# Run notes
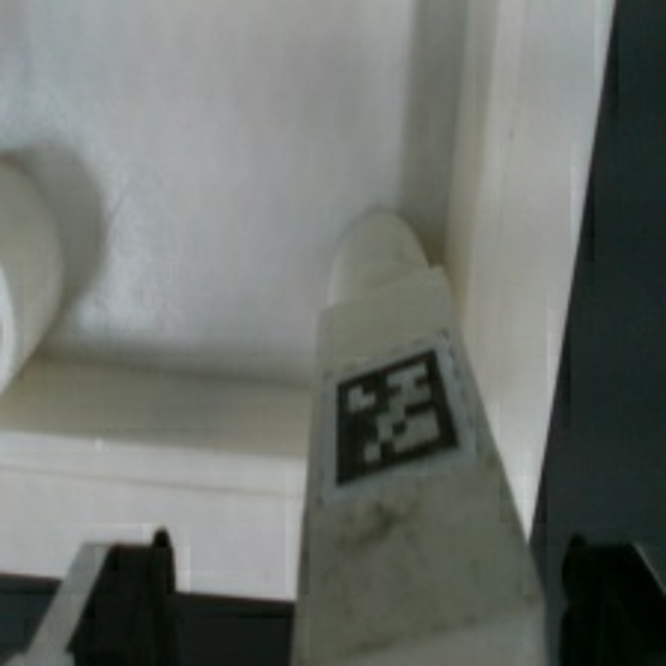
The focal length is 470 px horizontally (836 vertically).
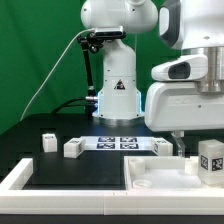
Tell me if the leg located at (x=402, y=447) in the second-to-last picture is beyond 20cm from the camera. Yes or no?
no
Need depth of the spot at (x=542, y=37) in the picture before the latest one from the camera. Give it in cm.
around 11.0cm
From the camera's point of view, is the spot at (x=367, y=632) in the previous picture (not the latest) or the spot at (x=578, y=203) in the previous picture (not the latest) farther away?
the spot at (x=578, y=203) in the previous picture (not the latest)
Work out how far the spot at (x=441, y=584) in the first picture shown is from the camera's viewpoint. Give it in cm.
around 6.2cm
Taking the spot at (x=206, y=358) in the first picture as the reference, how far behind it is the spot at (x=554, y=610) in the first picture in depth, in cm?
around 2.7cm
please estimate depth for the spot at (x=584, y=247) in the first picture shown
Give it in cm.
around 15.1cm
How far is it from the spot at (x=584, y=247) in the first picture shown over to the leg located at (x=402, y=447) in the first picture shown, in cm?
around 10.2cm
